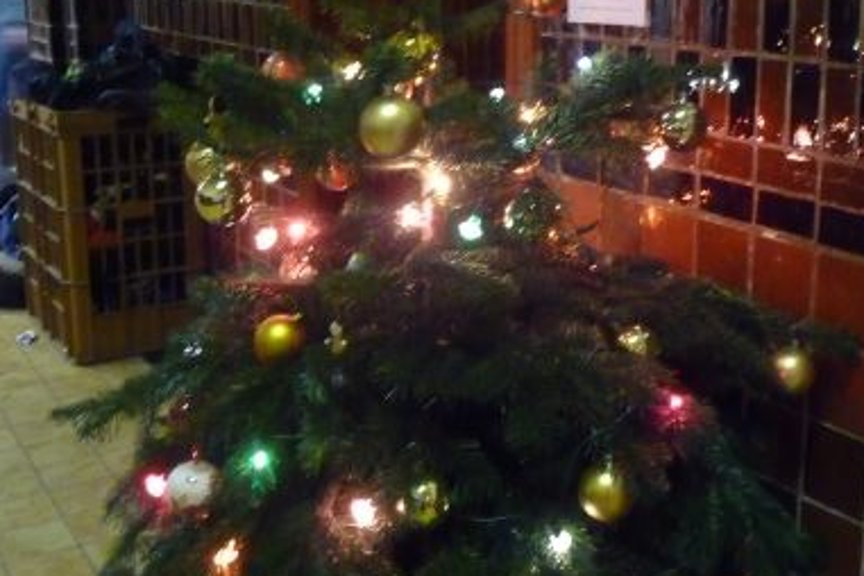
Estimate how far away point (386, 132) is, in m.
1.460
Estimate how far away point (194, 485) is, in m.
1.398
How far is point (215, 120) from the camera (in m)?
1.588
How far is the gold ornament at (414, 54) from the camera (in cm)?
148.0
